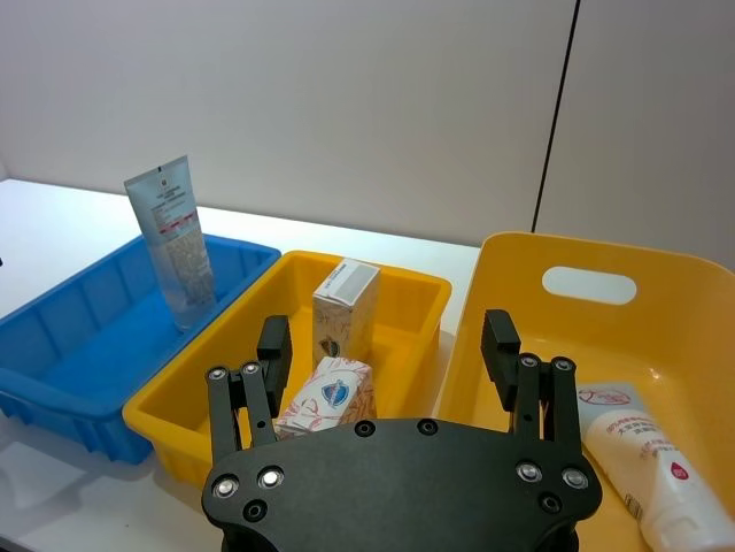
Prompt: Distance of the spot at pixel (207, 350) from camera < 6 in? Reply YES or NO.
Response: NO

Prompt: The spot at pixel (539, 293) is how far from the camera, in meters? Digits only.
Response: 0.44

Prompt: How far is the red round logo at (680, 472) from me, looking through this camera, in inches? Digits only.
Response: 11

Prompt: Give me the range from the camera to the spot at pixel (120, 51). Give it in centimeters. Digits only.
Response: 63

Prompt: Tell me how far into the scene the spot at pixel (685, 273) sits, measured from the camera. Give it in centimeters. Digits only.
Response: 38

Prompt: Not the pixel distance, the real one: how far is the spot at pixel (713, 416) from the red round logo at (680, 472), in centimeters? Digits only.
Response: 10

